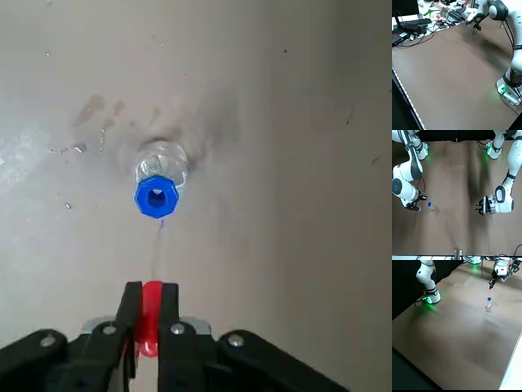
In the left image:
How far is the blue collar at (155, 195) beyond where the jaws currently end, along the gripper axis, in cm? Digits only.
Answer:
14.3
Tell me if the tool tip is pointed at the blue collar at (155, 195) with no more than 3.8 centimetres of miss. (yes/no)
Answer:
yes
